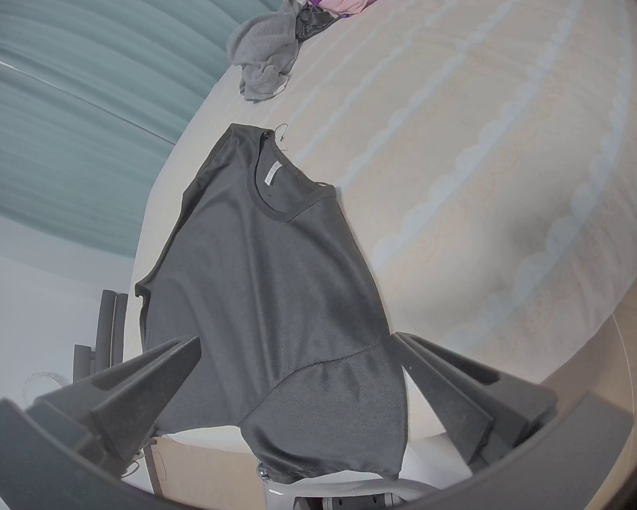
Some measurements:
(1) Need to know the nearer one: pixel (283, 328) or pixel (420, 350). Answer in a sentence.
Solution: In this photo, of pixel (283, 328) and pixel (420, 350), the one closer to the camera is pixel (420, 350).
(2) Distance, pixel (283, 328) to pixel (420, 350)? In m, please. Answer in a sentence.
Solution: Measured point to point, pixel (283, 328) and pixel (420, 350) are 0.128 meters apart.
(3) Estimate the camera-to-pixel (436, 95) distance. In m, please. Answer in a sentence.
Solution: The distance from the camera to pixel (436, 95) is 0.143 meters.
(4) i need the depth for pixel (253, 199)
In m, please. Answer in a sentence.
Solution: The camera is separated from pixel (253, 199) by 0.255 meters.
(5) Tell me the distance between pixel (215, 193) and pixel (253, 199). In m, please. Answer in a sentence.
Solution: The Euclidean distance from pixel (215, 193) to pixel (253, 199) measures 0.131 meters.
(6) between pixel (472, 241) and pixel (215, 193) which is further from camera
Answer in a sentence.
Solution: Of pixel (472, 241) and pixel (215, 193), the one sitting further away is pixel (215, 193).
